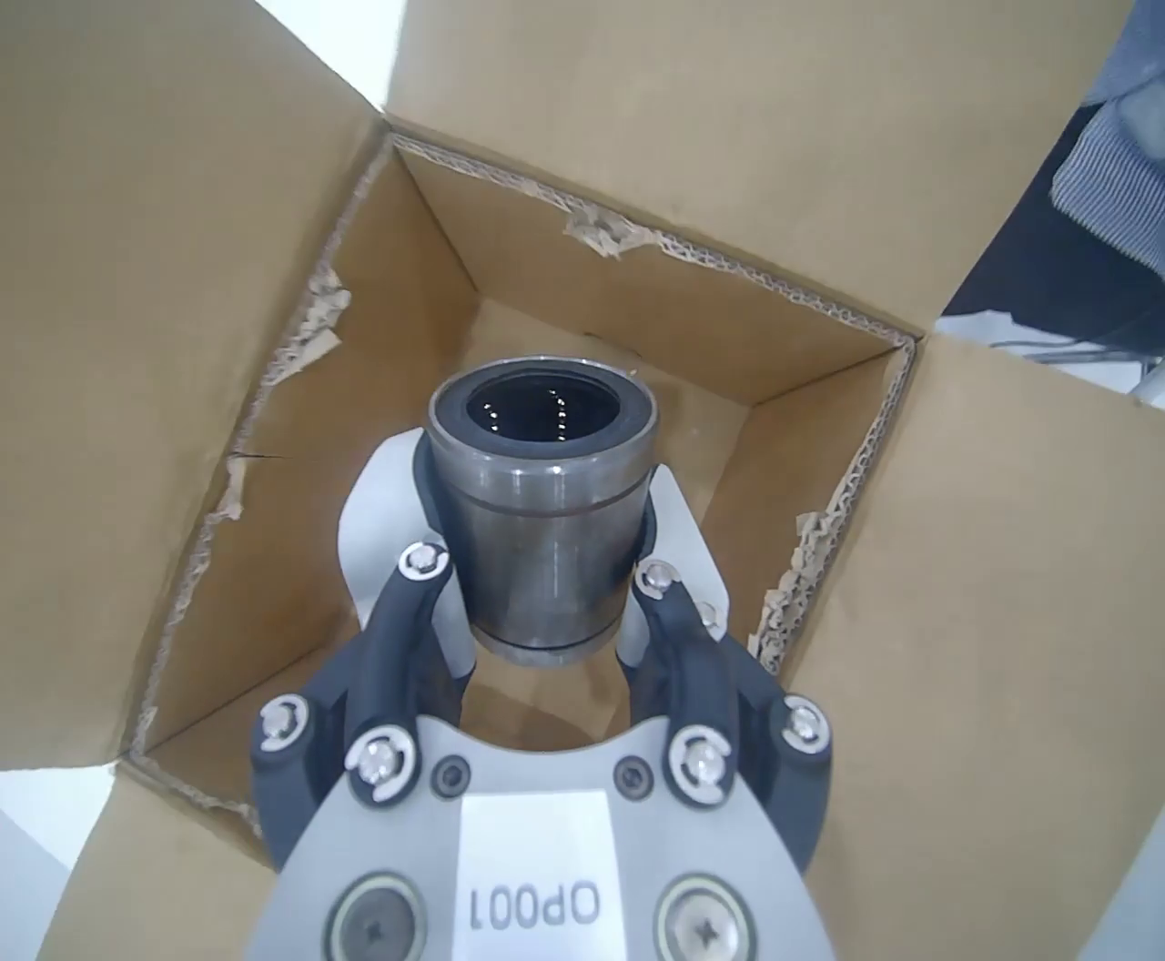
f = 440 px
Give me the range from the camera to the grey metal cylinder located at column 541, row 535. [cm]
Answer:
Roughly 9.1 cm.
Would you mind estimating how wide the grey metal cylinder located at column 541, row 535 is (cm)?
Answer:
My estimate is 5.1 cm.
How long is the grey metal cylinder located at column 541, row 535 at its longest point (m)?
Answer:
Probably 0.081 m.
